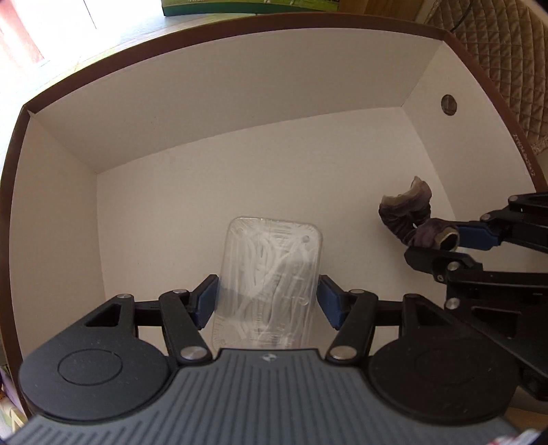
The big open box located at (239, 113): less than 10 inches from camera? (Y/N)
Y
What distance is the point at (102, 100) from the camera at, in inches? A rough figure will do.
5 inches
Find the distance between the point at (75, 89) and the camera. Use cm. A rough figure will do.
11 centimetres
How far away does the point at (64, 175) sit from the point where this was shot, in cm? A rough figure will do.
14 centimetres
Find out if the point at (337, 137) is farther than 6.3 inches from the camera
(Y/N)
Y
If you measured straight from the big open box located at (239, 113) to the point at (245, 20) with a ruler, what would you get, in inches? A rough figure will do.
3 inches
